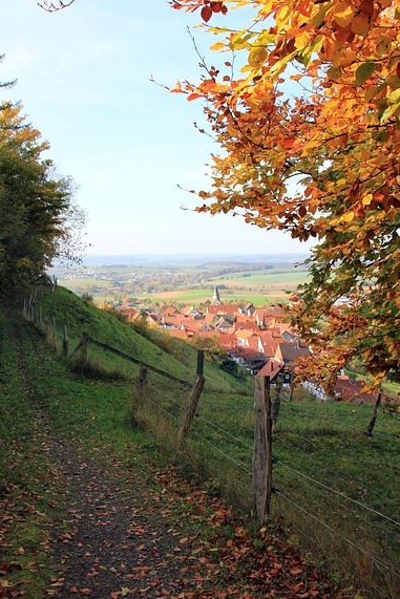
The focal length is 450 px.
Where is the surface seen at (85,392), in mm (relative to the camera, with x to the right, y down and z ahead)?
(-3811, 3117, 14843)

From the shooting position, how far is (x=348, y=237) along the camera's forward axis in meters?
4.77

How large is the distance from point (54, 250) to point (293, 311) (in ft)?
117

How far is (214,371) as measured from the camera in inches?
1593

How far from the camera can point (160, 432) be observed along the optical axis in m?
9.67

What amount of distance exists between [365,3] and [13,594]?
17.6 feet

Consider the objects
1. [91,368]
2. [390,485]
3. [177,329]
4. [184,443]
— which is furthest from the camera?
[177,329]

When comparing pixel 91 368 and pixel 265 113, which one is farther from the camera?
pixel 91 368

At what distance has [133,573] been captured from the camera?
4980 millimetres

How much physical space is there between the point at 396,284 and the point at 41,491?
6.11m

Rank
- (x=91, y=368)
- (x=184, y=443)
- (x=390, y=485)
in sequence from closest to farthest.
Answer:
(x=184, y=443) < (x=390, y=485) < (x=91, y=368)

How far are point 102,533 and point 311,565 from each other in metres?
2.79

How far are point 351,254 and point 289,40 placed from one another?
333 cm

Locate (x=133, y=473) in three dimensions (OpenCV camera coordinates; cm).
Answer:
(-120, 318, 811)

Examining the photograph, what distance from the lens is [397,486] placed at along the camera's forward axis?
1042cm

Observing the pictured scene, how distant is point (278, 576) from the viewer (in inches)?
182

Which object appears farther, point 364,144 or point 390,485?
point 390,485

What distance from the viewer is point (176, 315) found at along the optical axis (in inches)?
3101

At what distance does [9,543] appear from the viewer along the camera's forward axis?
5266 millimetres

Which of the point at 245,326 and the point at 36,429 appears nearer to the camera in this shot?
the point at 36,429

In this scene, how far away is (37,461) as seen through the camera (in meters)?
8.53

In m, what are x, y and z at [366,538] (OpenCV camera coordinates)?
(1.76, 2.53, 4.68)

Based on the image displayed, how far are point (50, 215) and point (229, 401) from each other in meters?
18.8
